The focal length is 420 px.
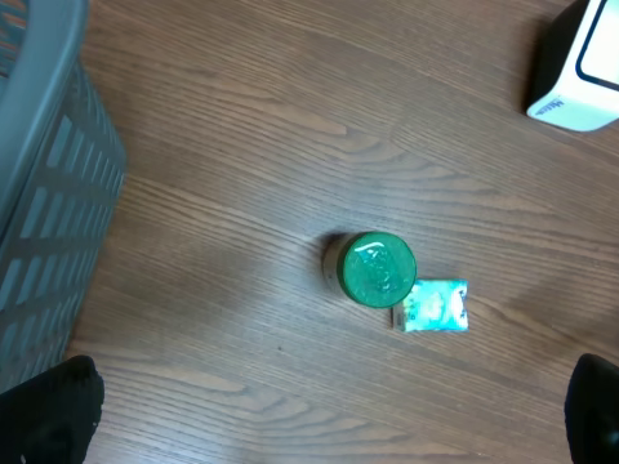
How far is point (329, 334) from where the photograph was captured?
0.431 metres

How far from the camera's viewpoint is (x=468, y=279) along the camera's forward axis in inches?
18.04

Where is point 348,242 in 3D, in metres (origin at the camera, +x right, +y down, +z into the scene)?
(0.033, 0.009, 0.359)

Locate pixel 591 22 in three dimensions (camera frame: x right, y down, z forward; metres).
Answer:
(0.275, -0.204, 0.407)

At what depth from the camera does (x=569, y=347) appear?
0.476 m

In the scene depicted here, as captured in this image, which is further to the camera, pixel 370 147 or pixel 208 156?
pixel 370 147

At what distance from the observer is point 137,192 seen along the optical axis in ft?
1.327

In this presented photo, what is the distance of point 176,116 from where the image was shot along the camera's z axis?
41.3 centimetres

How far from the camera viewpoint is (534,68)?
48.0 cm

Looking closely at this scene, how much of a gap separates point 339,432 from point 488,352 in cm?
18.3

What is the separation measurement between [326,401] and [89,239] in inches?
10.79

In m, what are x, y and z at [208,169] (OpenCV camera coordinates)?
(-0.101, -0.062, 0.417)

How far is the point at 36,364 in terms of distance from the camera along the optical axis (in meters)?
0.283

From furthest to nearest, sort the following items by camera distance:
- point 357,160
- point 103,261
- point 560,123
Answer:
1. point 560,123
2. point 357,160
3. point 103,261

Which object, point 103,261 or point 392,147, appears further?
point 392,147

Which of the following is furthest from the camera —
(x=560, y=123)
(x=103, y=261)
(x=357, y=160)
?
(x=560, y=123)

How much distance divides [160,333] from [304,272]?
15.3 cm

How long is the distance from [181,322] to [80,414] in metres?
0.333

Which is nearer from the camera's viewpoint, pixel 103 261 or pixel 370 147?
pixel 103 261

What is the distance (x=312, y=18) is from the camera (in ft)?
1.444

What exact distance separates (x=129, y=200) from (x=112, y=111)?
0.289 ft

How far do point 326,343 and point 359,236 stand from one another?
5.30 inches

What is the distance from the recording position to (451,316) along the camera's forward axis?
420 mm
